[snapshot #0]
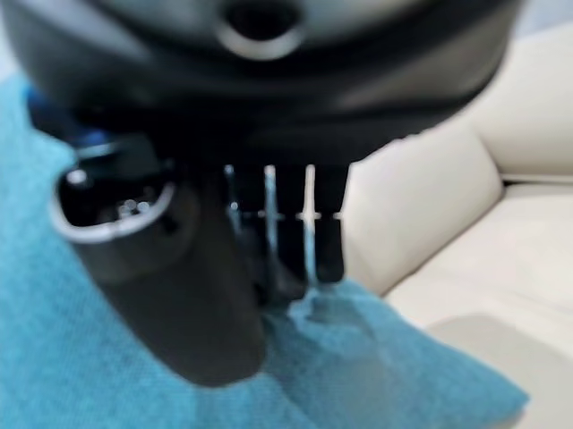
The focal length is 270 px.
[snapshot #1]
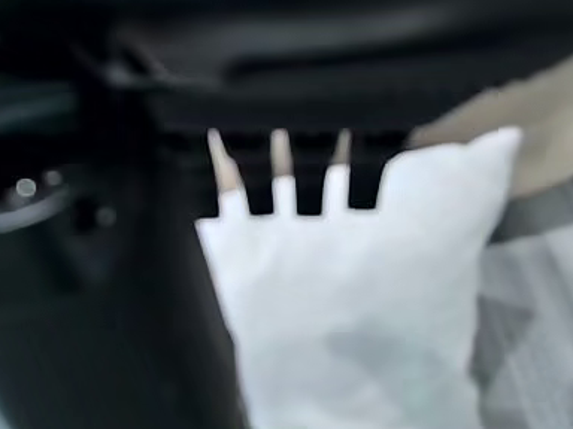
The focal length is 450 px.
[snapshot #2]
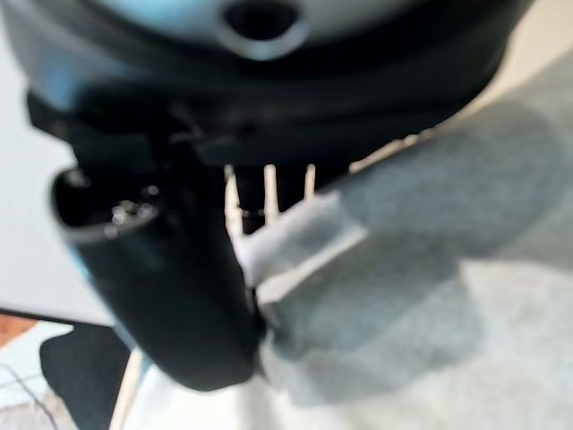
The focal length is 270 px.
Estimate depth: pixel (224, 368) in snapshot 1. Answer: 8.4 centimeters.
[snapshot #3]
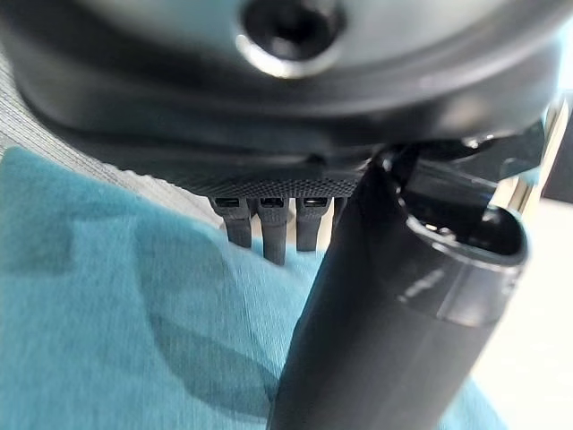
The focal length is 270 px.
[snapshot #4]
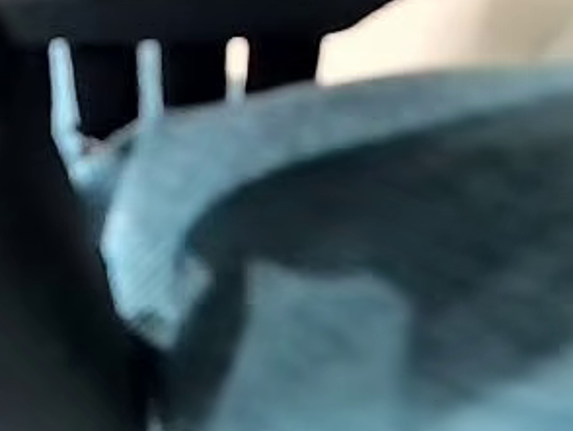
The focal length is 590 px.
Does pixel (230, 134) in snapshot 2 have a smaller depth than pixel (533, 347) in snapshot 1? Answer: Yes.
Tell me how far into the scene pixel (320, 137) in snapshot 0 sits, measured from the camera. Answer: 6.2 centimeters.
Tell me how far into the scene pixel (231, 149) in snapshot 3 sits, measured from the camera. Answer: 6.1 centimeters.
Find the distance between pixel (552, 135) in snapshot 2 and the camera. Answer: 9.7 centimeters.
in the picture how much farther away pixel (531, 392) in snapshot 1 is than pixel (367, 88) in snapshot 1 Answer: 46.0 centimeters.
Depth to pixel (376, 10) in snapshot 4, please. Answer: 6.4 centimeters.
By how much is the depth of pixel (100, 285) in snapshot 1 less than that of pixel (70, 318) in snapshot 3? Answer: 2.8 centimeters.
